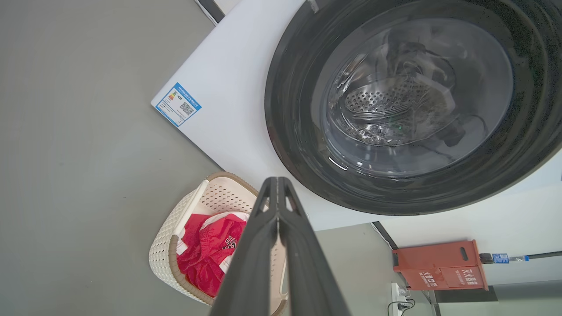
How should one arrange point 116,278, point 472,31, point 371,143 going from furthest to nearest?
point 371,143 → point 116,278 → point 472,31

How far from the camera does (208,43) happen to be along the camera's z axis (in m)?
0.378

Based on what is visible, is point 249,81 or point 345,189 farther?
point 345,189

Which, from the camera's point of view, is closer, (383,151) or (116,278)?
(116,278)

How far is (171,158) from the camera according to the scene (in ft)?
1.709

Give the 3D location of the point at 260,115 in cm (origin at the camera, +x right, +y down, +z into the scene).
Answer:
(-3.7, -7.6, 45.3)

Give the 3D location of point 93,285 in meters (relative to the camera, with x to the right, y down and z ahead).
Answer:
(-0.298, 0.217, 0.334)

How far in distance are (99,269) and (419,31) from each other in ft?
2.072

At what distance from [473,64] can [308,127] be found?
28.5 cm

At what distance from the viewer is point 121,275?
0.366 m

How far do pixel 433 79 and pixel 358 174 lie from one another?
0.755 feet

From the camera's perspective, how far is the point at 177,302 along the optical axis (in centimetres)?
41.4

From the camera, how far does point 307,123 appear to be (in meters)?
0.427

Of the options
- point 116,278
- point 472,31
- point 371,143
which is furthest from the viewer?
point 371,143

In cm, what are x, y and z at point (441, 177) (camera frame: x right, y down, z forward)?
(34.0, 5.4, 43.9)

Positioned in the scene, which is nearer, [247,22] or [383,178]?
[247,22]

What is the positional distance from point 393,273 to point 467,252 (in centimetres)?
41.3

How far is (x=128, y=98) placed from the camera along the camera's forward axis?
495mm

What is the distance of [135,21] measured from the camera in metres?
0.585

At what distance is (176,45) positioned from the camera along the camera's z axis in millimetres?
665

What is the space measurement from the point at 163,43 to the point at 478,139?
2.661ft

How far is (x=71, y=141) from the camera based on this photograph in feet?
1.264

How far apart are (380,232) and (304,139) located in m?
1.131
